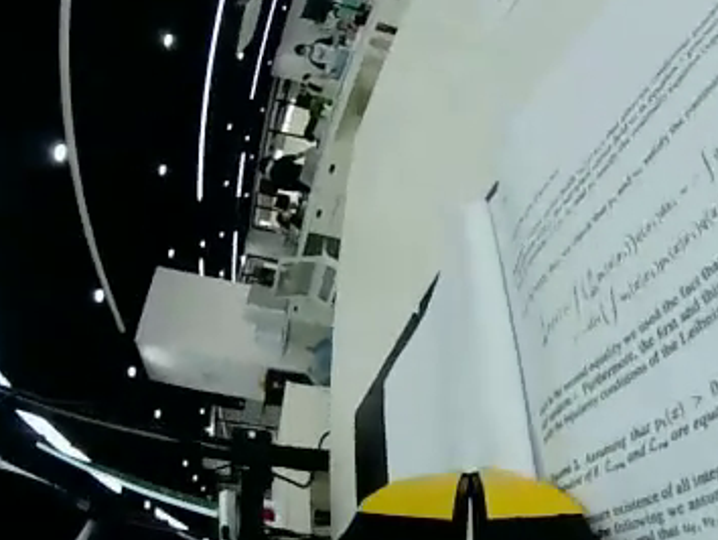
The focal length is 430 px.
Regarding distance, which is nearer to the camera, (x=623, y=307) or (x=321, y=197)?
(x=623, y=307)

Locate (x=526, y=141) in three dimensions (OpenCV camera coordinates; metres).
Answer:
(0.060, -0.048, 0.144)

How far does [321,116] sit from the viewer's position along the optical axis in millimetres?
5241

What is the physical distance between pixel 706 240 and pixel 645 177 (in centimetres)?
2.6

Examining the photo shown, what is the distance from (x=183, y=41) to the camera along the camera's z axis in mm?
3946

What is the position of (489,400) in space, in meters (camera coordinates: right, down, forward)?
(0.040, 0.041, 0.124)

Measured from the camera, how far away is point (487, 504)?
0.083 meters

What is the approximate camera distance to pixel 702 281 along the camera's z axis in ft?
0.194

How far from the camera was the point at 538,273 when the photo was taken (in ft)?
0.391

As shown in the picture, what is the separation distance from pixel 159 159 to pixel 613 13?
5039 millimetres

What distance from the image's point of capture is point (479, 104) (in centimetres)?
22.9

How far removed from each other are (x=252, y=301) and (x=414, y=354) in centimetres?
369.8

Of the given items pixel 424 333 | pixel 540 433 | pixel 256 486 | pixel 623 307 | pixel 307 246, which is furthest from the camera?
pixel 307 246

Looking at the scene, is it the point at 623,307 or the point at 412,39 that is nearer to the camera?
the point at 623,307

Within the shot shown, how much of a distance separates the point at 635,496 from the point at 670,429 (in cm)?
1.7

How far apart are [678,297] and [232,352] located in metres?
4.513

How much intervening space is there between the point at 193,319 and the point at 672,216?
476.8 cm

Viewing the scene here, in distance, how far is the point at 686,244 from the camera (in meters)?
0.065

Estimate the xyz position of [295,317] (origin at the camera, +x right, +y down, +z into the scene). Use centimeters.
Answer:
(-54.6, 39.3, 357.8)

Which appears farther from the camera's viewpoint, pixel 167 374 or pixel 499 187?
pixel 167 374

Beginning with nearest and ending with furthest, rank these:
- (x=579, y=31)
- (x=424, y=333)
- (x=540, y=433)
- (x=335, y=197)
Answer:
(x=540, y=433), (x=579, y=31), (x=424, y=333), (x=335, y=197)

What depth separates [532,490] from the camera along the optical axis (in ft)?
0.280

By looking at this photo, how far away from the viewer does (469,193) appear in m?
0.217
